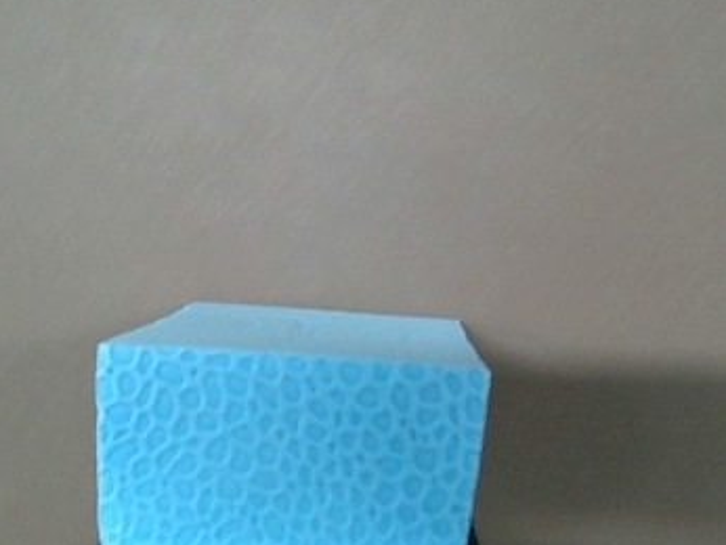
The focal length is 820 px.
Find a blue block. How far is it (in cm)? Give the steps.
Position in the image: (290, 451)
Endpoints: (98, 508), (466, 538)
Size in the image = √((466 - 98)² + (538 - 508)²) = 369 px
True size ≈ 5.7 cm
Distance = focal length × true size / size in the image = 820 × 5.7 / 369 = 12.7 cm
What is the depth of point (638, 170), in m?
0.175
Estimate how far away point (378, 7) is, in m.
0.179
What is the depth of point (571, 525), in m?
0.178
